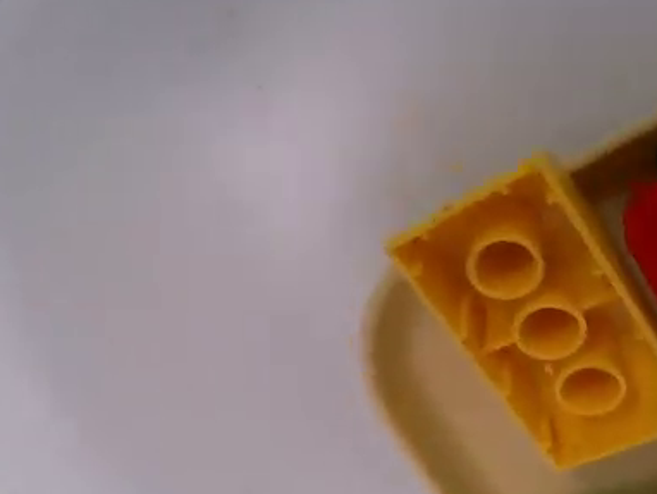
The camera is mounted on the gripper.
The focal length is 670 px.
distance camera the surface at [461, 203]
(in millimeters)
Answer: 120mm
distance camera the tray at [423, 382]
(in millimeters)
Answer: 159mm
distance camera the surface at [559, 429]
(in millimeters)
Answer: 134mm
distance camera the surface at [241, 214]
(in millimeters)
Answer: 170mm
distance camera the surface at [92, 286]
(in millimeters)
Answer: 192mm
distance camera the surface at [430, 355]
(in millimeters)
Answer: 158mm
